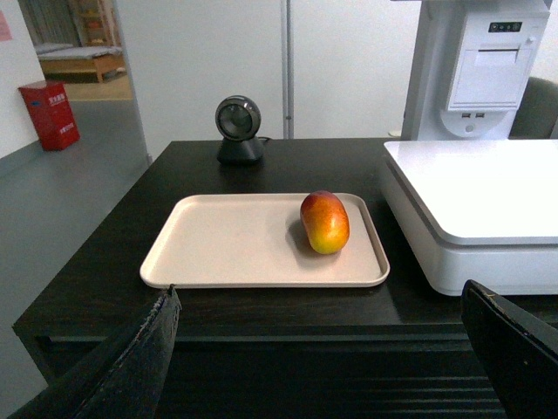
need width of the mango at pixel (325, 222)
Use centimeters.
6.1 centimetres.

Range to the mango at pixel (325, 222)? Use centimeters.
44.7 centimetres.

